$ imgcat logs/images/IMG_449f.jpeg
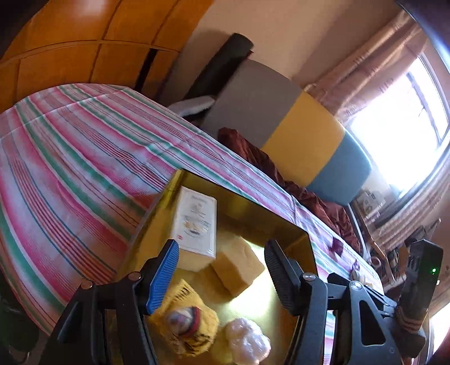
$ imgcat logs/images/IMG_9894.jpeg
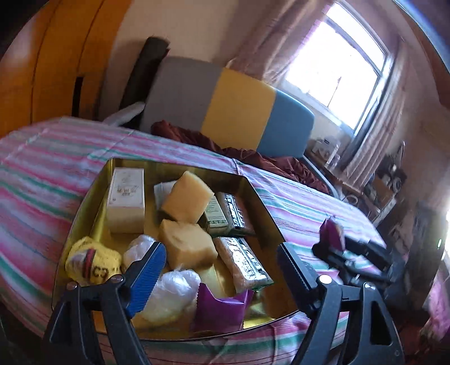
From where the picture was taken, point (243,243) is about 243 millimeters away.
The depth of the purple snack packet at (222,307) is 134 millimeters.
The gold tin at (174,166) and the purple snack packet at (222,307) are 249 millimeters apart.
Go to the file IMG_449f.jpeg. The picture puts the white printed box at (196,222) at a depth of 200 millimeters.
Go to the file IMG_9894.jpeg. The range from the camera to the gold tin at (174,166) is 307 millimeters.
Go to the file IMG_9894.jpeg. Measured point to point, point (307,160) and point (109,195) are 1262 millimeters apart.
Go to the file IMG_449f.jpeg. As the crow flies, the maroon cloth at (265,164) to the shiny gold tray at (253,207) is 336 millimeters.
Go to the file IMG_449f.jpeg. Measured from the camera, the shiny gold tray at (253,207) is 288 millimeters away.
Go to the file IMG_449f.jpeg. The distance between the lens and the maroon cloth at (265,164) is 581 millimeters.
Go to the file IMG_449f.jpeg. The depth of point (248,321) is 161 millimeters.
